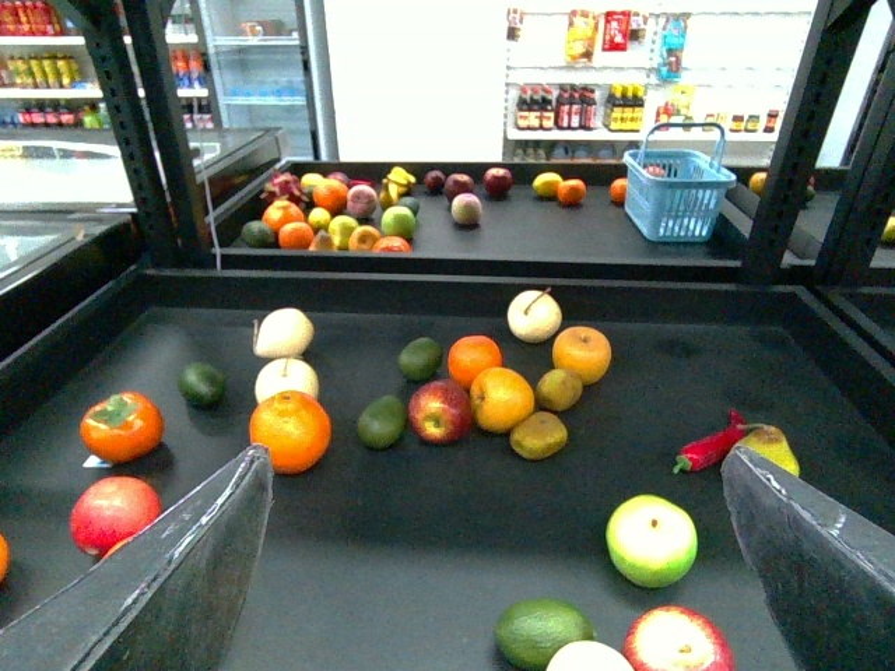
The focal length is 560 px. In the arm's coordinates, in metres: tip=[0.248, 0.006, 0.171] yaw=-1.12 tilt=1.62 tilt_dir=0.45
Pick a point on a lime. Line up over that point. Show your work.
Lime: pixel (541, 632)
Where the gripper would land: below the picture
Offset right in the picture ≈ 0.059 m
Offset up in the picture ≈ 0.221 m
Picture right, in the arm's axes = (cos(yaw), sin(yaw)) = (cos(-1.12), sin(-1.12)) = (0.436, -0.900)
Picture up, in the arm's axes = (-sin(yaw), cos(yaw)) = (0.900, 0.436)
Move = offset right · picture right + offset up · picture up = 0.059 · (0.436, -0.900) + 0.221 · (0.900, 0.436) = (0.225, 0.043) m
Target = tip + move = (0.248, 0.006) + (0.225, 0.043) = (0.473, 0.049) m
Distance to move = √(0.225² + 0.043²) = 0.229 m
Lined up before the move (within 0.02 m)? 0.229 ≥ 0.02, so no
